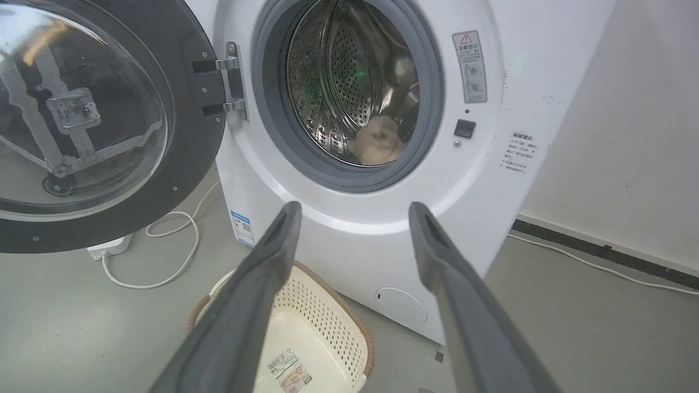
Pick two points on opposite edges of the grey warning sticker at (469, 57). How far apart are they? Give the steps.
Real span ≈ 8.2 cm
Endpoints: (464, 31), (478, 102)
Span in pixels = √((478 - 464)² + (102 - 31)²) = 72 px
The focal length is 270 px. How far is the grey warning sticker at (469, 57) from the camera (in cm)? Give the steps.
Depth = focal length · real span / span in pixels = 270 · 8.2 / 72 = 30.8 cm
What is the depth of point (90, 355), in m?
0.53
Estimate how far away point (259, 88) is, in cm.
48.4
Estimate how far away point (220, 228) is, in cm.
86.3
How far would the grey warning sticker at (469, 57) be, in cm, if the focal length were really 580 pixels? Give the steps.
Depth = focal length · real span / span in pixels = 580 · 8.2 / 72 = 66.1 cm
